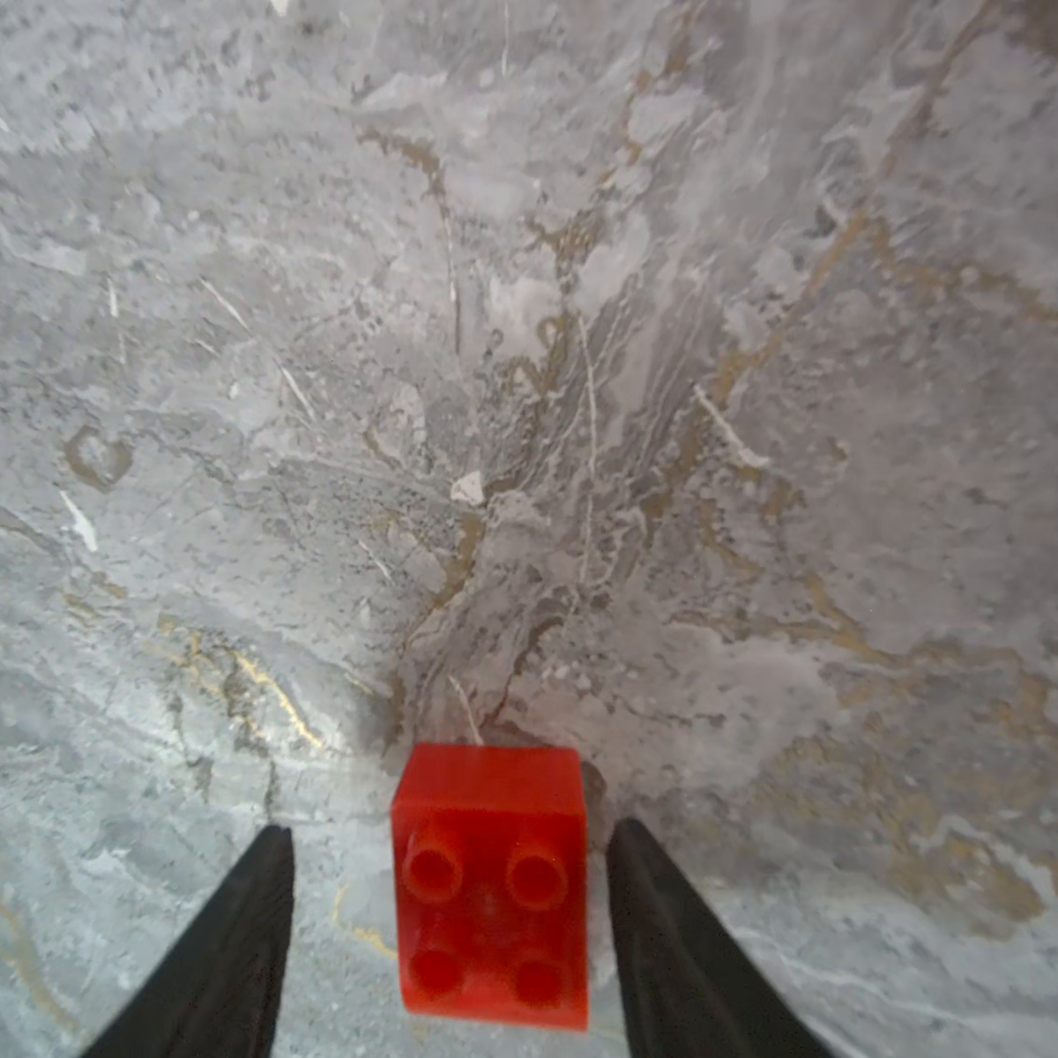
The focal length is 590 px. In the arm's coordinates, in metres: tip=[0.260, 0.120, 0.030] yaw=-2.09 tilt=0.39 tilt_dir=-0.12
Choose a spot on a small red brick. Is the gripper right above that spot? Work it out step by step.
Small red brick: pixel (493, 924)
Spot straight below the gripper: (461, 856)
Error right in the image ≈ 0.006 m
Error up in the image ≈ -0.012 m
Image right, in the arm's axes = (cos(yaw), sin(yaw)) = (cos(-2.09), sin(-2.09)) = (-0.496, -0.868)
Image up, in the arm's axes = (-sin(yaw), cos(yaw)) = (0.868, -0.496)
Move = error right × image right + error up × image up = 0.006 × (-0.496, -0.868) + (-0.012) × (0.868, -0.496) = (-0.013, 0.001) m
New position = tip + move = (0.260, 0.120) + (-0.013, 0.001) = (0.247, 0.121) m
Distance to move = √((-0.013)² + 0.001²) = 0.013 m
Lined up (within 0.02 m)? 0.013 < 0.02, so yes
